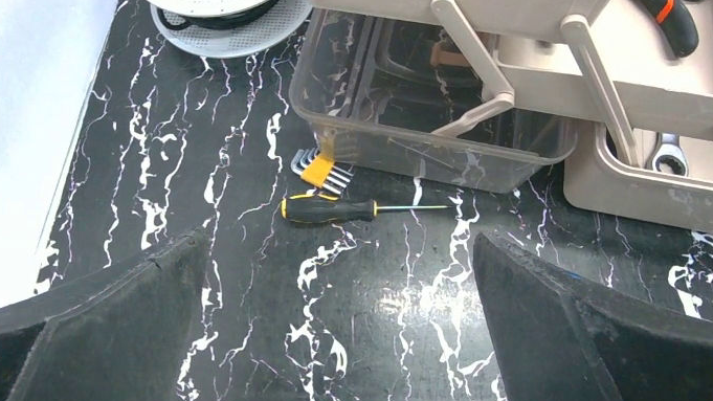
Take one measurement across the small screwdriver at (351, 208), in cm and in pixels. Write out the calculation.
Physical size ≈ 14.9 cm
Opposite edges: (281, 208), (444, 208)
Apparent size = 444 − 281 = 163 px
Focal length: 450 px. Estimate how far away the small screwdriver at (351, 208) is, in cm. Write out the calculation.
Distance = focal length × physical size / apparent size = 450 × 14.9 / 163 = 41.1 cm
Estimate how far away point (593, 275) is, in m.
0.388
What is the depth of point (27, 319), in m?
0.073
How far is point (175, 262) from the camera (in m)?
0.122
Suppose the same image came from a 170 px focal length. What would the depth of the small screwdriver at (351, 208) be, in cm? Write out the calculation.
Distance = focal length × physical size / apparent size = 170 × 14.9 / 163 = 15.5 cm
